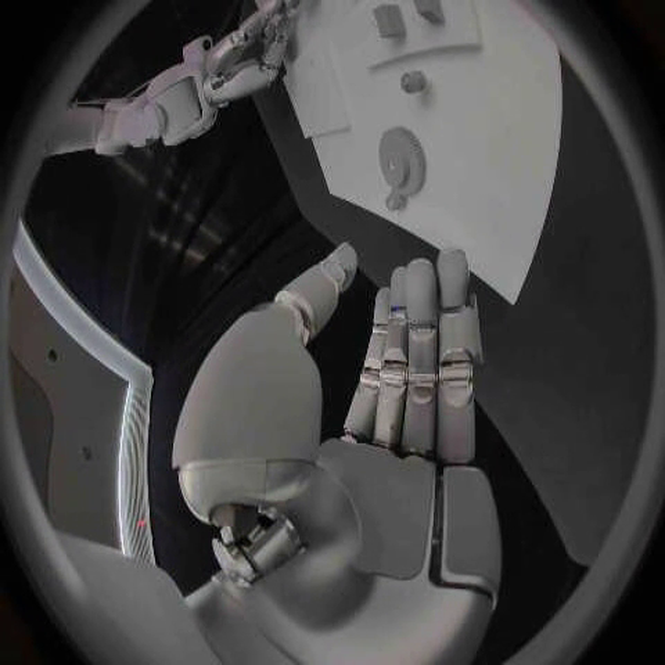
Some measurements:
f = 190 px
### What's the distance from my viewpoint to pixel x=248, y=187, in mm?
1259

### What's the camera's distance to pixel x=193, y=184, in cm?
98.6

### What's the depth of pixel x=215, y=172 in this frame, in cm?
103.2

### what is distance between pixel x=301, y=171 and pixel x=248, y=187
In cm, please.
116.2

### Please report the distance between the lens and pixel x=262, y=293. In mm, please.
1414

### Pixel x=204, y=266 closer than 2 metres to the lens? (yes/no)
yes

